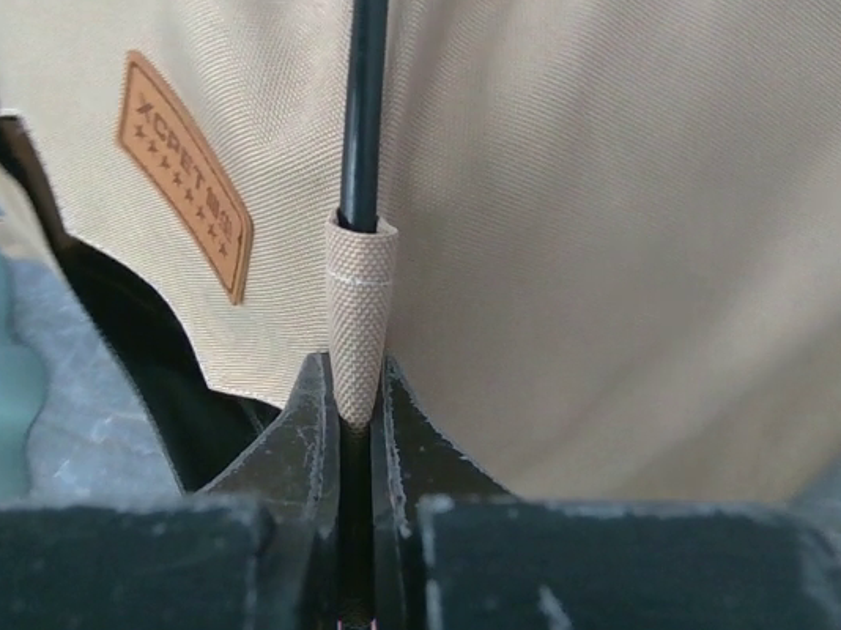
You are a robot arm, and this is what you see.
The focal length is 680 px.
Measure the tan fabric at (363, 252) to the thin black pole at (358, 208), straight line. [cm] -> 0.9 centimetres
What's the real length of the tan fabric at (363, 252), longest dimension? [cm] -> 3.0 centimetres
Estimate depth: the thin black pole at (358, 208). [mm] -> 109 millimetres
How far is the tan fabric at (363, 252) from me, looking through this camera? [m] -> 0.105 metres
